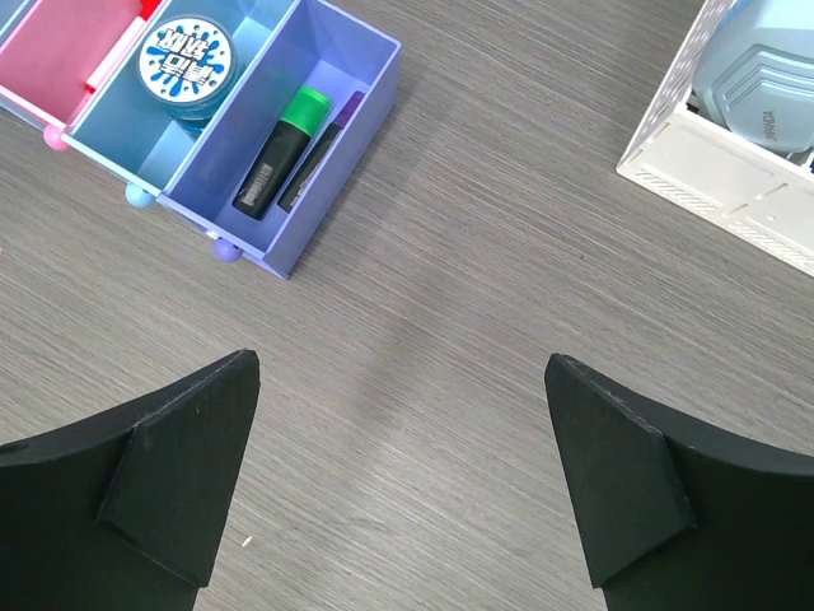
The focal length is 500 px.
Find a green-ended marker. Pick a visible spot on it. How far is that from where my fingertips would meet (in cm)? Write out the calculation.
Where the fingertips would meet: pixel (399, 365), depth ≈ 14.9 cm
Green-ended marker: pixel (282, 150), depth ≈ 36.3 cm
Forward = object depth - fingertip depth = 36.3 - 14.9 = 21.4 cm
Right of the fingertips ≈ -8.9 cm
Down from the fingertips ≈ -13.0 cm
Straight-line distance = sqrt(forward^2 + right^2 + down^2) = sqrt(21.4^2 + (-8.9)^2 + (-13.0)^2) = 26.6 cm
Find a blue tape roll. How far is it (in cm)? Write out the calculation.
Position in the image: (185, 57)
Edges: (156, 99), (224, 30)
Size in pixels = sqrt((224 - 156)^2 + (99 - 30)^2) = 97 px
Real size ≈ 6.2 cm
Depth = focal length * real size / size in pixels = 500 * 6.2 / 97 = 32.0 cm
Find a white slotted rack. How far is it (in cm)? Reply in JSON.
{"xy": [725, 178], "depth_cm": 32.5}
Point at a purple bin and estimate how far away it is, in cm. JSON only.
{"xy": [316, 204], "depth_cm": 33.4}
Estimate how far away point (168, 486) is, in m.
0.10
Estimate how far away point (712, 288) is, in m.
0.37
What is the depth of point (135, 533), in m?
0.08
